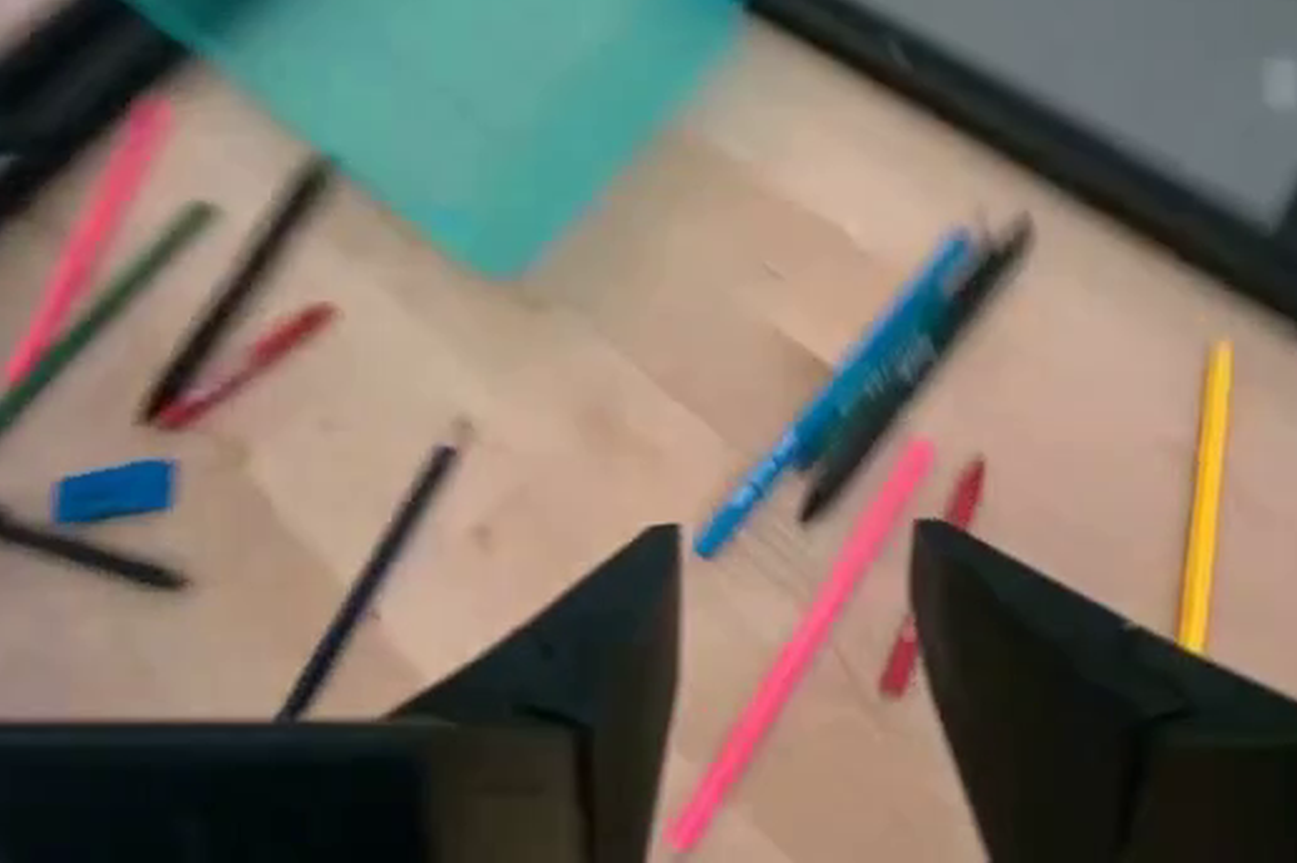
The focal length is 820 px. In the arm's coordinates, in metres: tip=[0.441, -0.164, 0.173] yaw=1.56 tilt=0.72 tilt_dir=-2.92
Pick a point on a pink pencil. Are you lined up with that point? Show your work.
Pink pencil: at (816, 623)
Spot straight below the gripper: (852, 643)
Error right in the image ≈ -0.012 m
Error up in the image ≈ 0.007 m
Image right, in the arm's axes = (cos(yaw), sin(yaw)) = (cos(1.56), sin(1.56)) = (0.011, 1.000)
Image up, in the arm's axes = (-sin(yaw), cos(yaw)) = (-1.000, 0.011)
Move = error right × image right + error up × image up = -0.012 × (0.011, 1.000) + 0.007 × (-1.000, 0.011) = (-0.007, -0.012) m
New position = tip + move = (0.441, -0.164) + (-0.007, -0.012) = (0.434, -0.176) m
Distance to move = √((-0.007)² + (-0.012)²) = 0.014 m
Lined up (within 0.02 m)? 0.014 < 0.02, so yes
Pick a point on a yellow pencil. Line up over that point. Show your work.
Yellow pencil: at (1202, 487)
Spot straight below the gripper: (852, 643)
Error right in the image ≈ 0.119 m
Error up in the image ≈ 0.049 m
Image right, in the arm's axes = (cos(yaw), sin(yaw)) = (cos(1.56), sin(1.56)) = (0.011, 1.000)
Image up, in the arm's axes = (-sin(yaw), cos(yaw)) = (-1.000, 0.011)
Move = error right × image right + error up × image up = 0.119 × (0.011, 1.000) + 0.049 × (-1.000, 0.011) = (-0.048, 0.120) m
New position = tip + move = (0.441, -0.164) + (-0.048, 0.120) = (0.393, -0.044) m
Distance to move = √((-0.048)² + 0.120²) = 0.129 m
Already lined up (within 0.02 m)? 0.129 ≥ 0.02, so no
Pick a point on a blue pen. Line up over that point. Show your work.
Blue pen: at (844, 392)
Spot straight below the gripper: (852, 643)
Error right in the image ≈ 0.001 m
Error up in the image ≈ 0.090 m
Image right, in the arm's axes = (cos(yaw), sin(yaw)) = (cos(1.56), sin(1.56)) = (0.011, 1.000)
Image up, in the arm's axes = (-sin(yaw), cos(yaw)) = (-1.000, 0.011)
Move = error right × image right + error up × image up = 0.001 × (0.011, 1.000) + 0.090 × (-1.000, 0.011) = (-0.090, 0.002) m
New position = tip + move = (0.441, -0.164) + (-0.090, 0.002) = (0.351, -0.162) m
Distance to move = √((-0.090)² + 0.002²) = 0.090 m
Already lined up (within 0.02 m)? 0.090 ≥ 0.02, so no
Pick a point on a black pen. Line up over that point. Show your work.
Black pen: at (926, 362)
Spot straight below the gripper: (852, 643)
Error right in the image ≈ 0.033 m
Error up in the image ≈ 0.100 m
Image right, in the arm's axes = (cos(yaw), sin(yaw)) = (cos(1.56), sin(1.56)) = (0.011, 1.000)
Image up, in the arm's axes = (-sin(yaw), cos(yaw)) = (-1.000, 0.011)
Move = error right × image right + error up × image up = 0.033 × (0.011, 1.000) + 0.100 × (-1.000, 0.011) = (-0.100, 0.034) m
New position = tip + move = (0.441, -0.164) + (-0.100, 0.034) = (0.341, -0.130) m
Distance to move = √((-0.100)² + 0.034²) = 0.106 m
Already lined up (within 0.02 m)? 0.106 ≥ 0.02, so no
